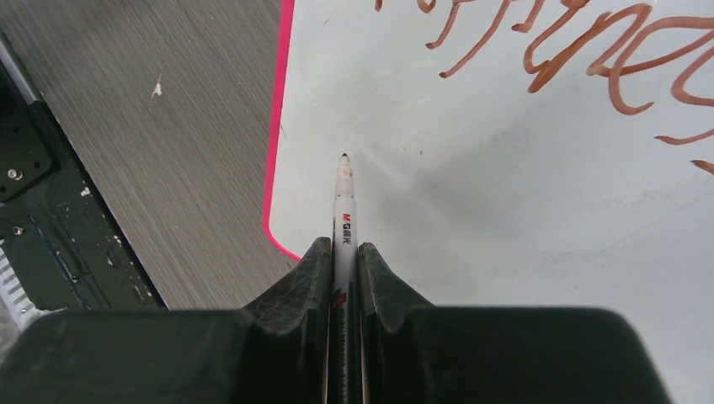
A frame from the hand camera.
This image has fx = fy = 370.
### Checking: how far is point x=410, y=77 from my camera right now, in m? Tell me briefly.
Along the camera's viewing axis, point x=410, y=77 is 0.162 m out.

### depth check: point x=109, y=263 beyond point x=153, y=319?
yes

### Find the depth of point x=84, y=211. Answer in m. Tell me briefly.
Seen from the camera, point x=84, y=211 lies at a depth of 0.337 m.

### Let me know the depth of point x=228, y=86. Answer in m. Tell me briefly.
From the lens, point x=228, y=86 is about 0.329 m away.

